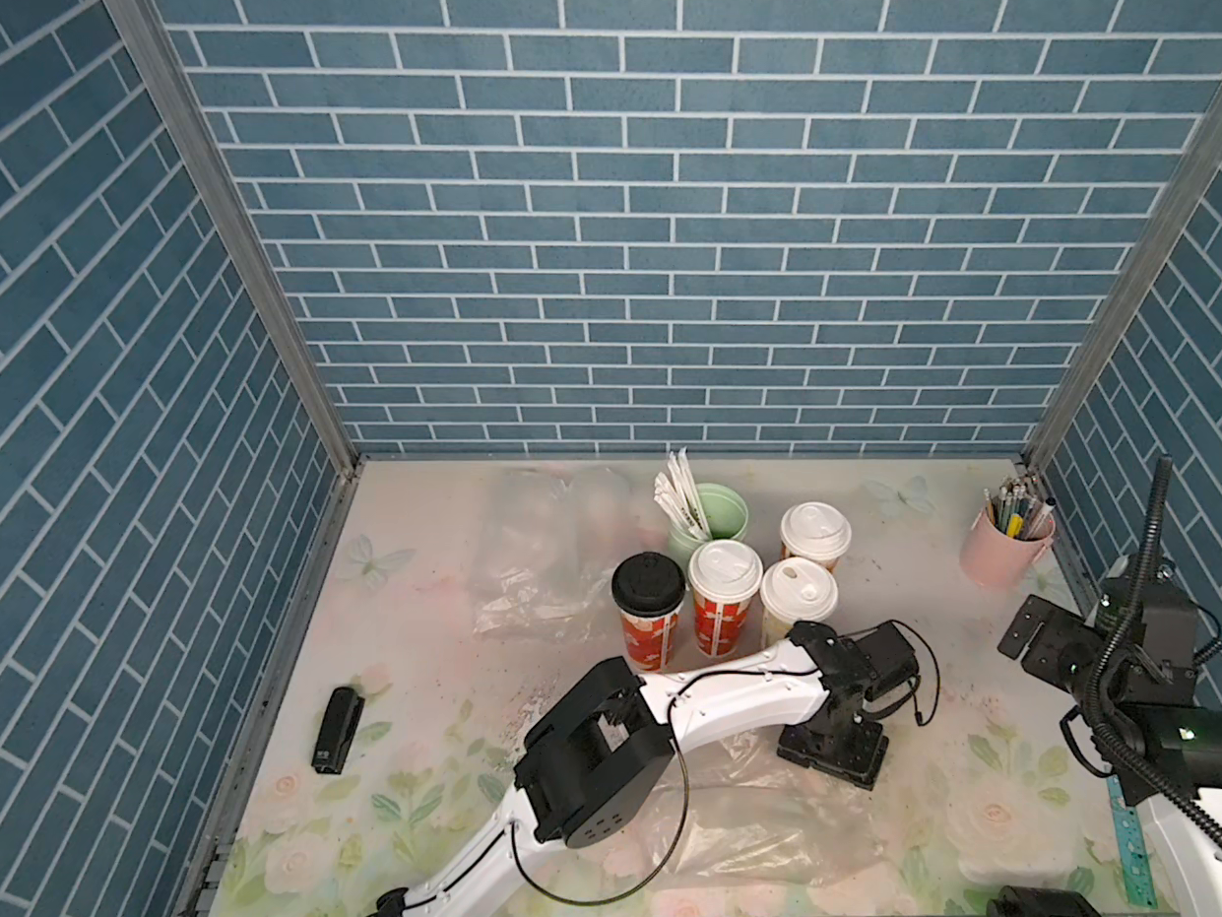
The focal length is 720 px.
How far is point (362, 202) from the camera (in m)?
0.93
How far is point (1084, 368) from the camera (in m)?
1.12
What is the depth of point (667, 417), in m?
1.21
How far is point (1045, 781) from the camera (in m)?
0.89
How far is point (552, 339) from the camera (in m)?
1.09
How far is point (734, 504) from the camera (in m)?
0.99
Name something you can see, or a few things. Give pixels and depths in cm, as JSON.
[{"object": "pencils in bucket", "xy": [1023, 508], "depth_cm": 96.6}]
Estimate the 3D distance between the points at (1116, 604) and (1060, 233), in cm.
63.0
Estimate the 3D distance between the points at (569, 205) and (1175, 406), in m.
0.83
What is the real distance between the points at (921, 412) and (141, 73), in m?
1.12
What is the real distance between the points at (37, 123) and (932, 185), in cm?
94.2
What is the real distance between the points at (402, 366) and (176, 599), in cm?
46.8
